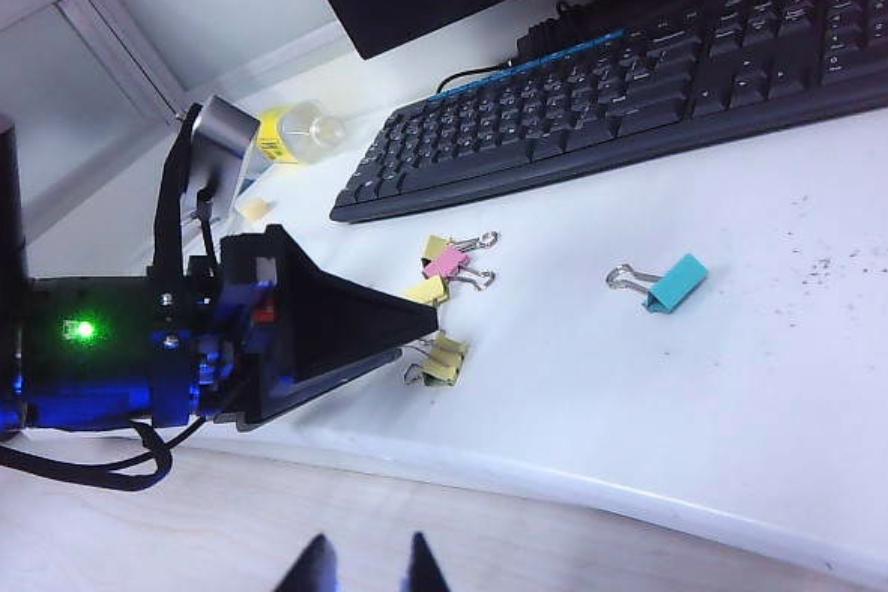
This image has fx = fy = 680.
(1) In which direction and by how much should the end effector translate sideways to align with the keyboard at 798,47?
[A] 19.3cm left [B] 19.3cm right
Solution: B
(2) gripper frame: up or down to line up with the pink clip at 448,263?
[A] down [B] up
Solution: A
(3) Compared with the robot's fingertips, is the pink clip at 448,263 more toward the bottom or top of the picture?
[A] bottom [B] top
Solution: B
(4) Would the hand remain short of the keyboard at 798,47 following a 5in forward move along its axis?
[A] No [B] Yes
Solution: B
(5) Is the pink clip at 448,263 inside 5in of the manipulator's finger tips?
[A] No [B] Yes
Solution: A
